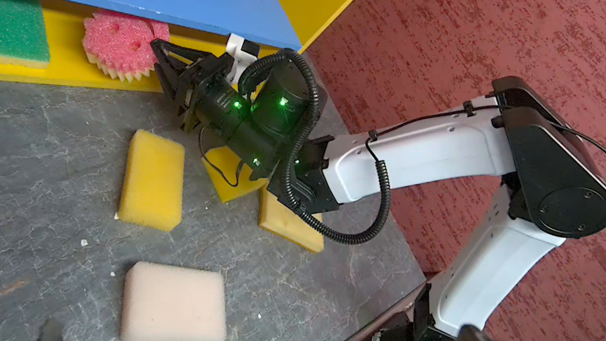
In the real world, the longest dimension of the yellow sponge at pixel [151, 205] is about 11.1 cm.
The distance of the green sponge at pixel [12, 20] from the golden sponge at pixel [282, 222] is about 43.2 cm.
Between the green sponge at pixel [12, 20] and the golden sponge at pixel [282, 222], the one that lies farther from the camera is the golden sponge.
The distance from the camera to the round pink-backed sponge at pixel [116, 34] is 51.6 cm.
The photo places the yellow sponge at pixel [151, 205] at a depth of 45.9 cm.
A grasp on the yellow sponge at pixel [151, 205] requires a jaw opening of about 7.2 cm.
